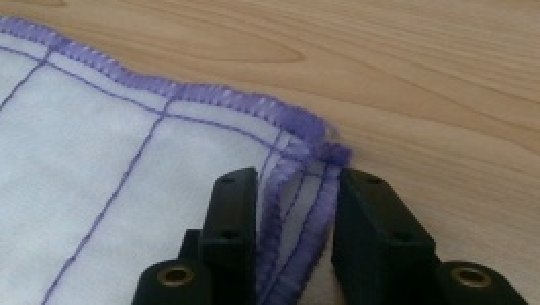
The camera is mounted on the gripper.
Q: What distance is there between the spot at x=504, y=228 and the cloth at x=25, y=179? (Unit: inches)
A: Approx. 4.7 in
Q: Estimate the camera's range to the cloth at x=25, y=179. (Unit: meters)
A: Approx. 0.106 m
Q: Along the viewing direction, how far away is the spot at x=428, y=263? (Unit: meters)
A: Approx. 0.071 m
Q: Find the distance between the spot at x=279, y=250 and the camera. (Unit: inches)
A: Approx. 4.0 in
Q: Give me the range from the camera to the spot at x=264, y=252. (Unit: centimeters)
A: Approx. 10.1 cm
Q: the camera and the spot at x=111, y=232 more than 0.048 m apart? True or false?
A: True
